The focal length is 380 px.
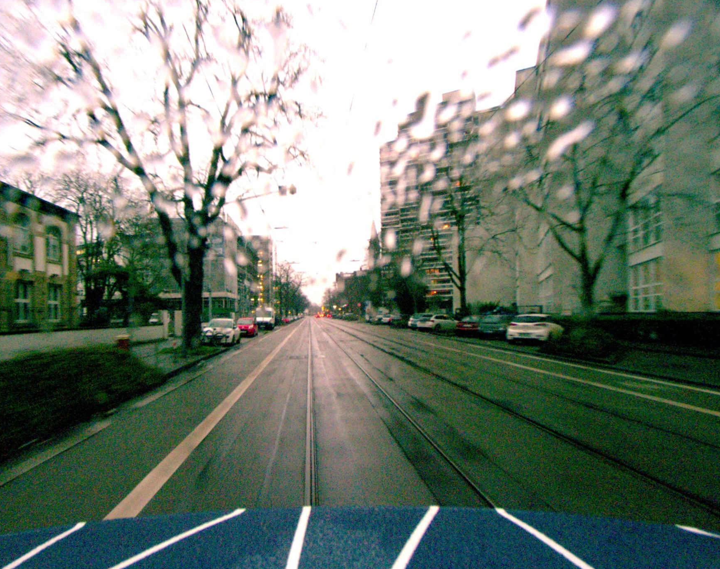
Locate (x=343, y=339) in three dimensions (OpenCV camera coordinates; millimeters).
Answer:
(-1246, 3530, 23894)

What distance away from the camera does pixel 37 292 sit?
59.9 feet

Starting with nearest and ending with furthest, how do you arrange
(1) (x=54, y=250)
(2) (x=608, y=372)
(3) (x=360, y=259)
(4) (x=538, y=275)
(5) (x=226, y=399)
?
(5) (x=226, y=399), (2) (x=608, y=372), (1) (x=54, y=250), (4) (x=538, y=275), (3) (x=360, y=259)

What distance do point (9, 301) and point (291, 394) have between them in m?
18.1

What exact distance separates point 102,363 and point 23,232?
17.0m

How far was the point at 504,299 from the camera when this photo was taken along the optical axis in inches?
1884

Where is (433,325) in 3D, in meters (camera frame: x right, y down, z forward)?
(5.49, 3.40, 30.81)

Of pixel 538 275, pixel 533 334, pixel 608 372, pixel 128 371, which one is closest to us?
pixel 128 371

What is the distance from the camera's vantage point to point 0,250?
52.5ft

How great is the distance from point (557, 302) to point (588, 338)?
15804 mm

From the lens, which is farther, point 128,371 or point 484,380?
point 484,380

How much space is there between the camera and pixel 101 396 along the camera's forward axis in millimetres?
6650

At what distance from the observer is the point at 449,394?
7.81 meters

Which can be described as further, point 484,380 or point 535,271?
point 535,271

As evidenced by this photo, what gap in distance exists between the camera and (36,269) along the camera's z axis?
18.4 m

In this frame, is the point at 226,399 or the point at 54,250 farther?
the point at 54,250

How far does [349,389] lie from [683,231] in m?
21.2

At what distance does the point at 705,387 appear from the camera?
920cm

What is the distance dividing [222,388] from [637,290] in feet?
90.1

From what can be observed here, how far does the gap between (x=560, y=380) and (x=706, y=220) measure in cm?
1719

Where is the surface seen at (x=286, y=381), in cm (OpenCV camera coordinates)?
(-194, 251, 936)

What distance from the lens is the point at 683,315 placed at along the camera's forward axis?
69.6ft

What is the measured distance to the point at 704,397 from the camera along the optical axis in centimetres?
843
